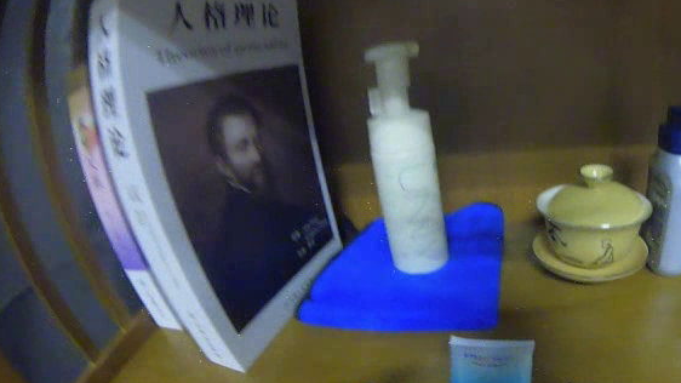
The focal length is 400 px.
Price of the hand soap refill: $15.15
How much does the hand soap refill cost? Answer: $15.15
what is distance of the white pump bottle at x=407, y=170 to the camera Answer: Around 25.3 cm.
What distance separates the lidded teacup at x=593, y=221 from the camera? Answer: That's 20.9 cm.
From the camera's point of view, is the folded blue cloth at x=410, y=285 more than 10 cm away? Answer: Yes
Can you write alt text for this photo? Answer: A slightly blurry view of a wooden shelf holding books, a pump bottle on a blue cloth, and a yellowish lidded teacup.
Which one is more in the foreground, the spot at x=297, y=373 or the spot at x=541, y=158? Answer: The spot at x=297, y=373 is closer.
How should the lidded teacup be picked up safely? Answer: Lift it slowly by its saucer and keep it level so that the loose lid doesn't slide off.
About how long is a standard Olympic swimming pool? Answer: 50 metres
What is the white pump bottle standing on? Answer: The white pump bottle is standing on a blue cloth.
